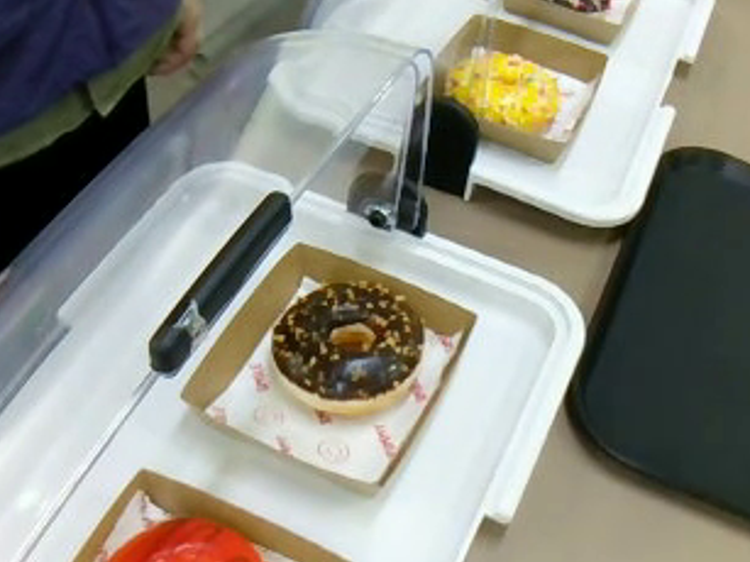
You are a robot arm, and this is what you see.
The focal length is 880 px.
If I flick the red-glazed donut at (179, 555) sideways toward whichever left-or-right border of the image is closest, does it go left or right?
left
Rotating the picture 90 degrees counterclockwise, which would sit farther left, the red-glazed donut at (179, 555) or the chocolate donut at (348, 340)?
the chocolate donut
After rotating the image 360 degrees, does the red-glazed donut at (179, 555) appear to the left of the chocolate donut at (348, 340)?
yes
